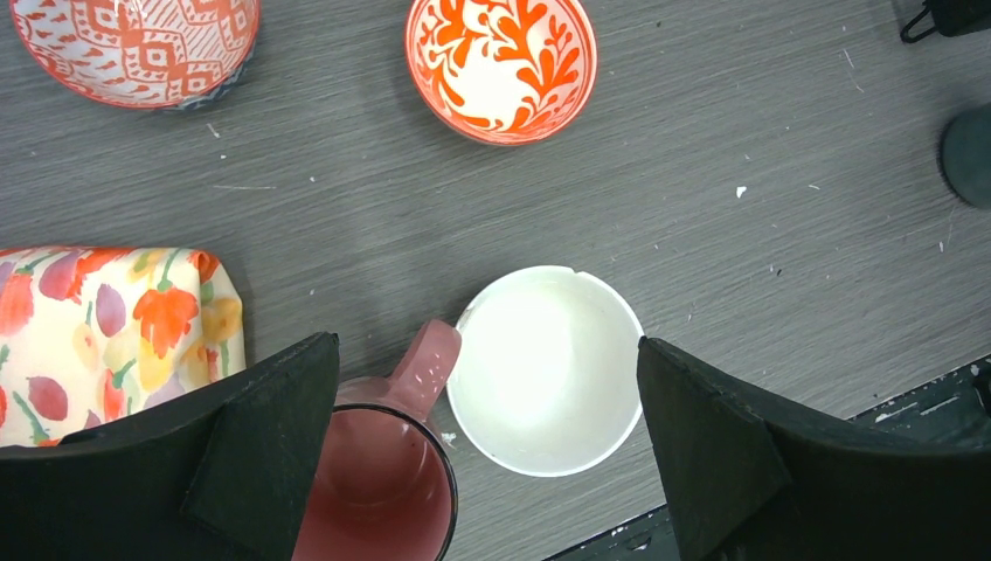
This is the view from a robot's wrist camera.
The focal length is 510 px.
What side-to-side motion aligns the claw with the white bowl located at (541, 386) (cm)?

Right: 3.3 cm.

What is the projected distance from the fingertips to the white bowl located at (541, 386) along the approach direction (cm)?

7.8 cm.

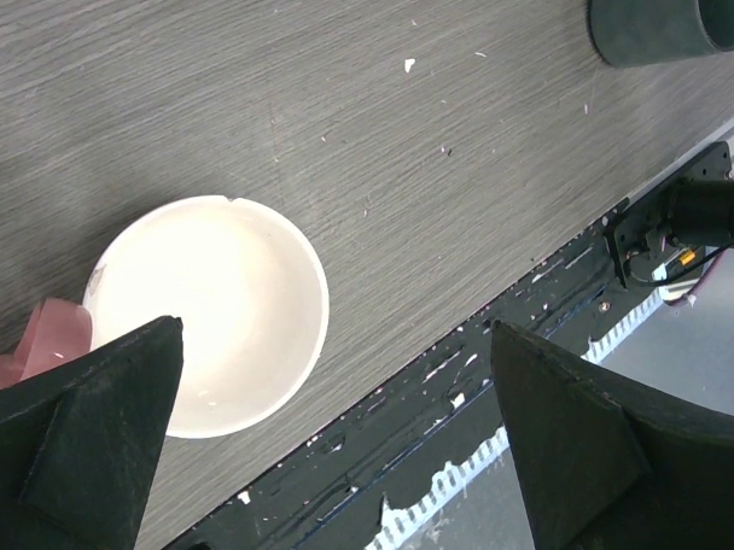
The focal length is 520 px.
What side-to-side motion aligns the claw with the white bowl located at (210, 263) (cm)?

Left: 7.1 cm.

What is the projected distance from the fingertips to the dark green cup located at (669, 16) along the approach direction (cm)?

29.1 cm.

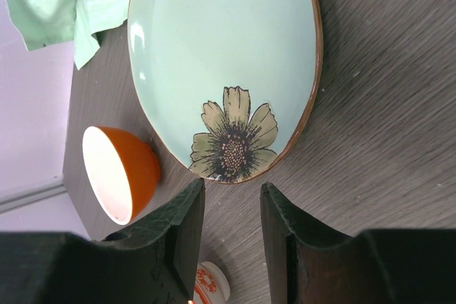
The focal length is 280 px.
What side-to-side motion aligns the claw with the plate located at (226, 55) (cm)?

Left: 0.5 cm.

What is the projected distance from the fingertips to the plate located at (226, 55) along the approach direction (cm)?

10.6 cm.

